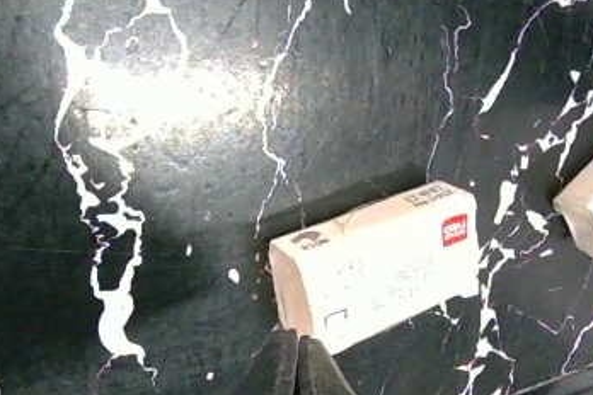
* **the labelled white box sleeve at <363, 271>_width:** 1.3 in
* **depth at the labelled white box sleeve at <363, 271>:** 6.6 in
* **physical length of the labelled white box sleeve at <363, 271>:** 2.2 in
